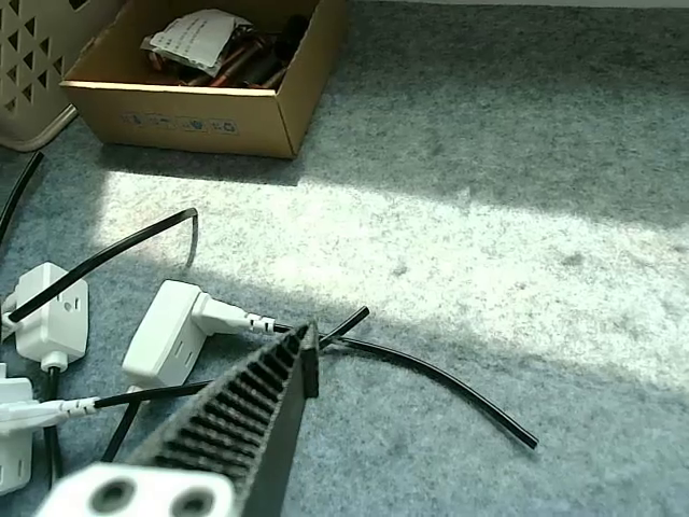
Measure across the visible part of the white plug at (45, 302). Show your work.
Real span ≈ 5.6 cm
Edges: (45, 263), (45, 371)
Apparent span = 371 − 263 = 108 px
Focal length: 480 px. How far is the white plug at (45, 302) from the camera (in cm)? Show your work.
Distance = focal length × real span ÷ apparent span = 480 × 5.6 ÷ 108 = 24.9 cm
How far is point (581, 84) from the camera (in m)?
0.310
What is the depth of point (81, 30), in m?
0.351
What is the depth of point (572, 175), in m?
0.272
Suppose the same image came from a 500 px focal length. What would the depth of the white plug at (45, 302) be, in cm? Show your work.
Distance = focal length × real span ÷ apparent span = 500 × 5.6 ÷ 108 = 25.9 cm
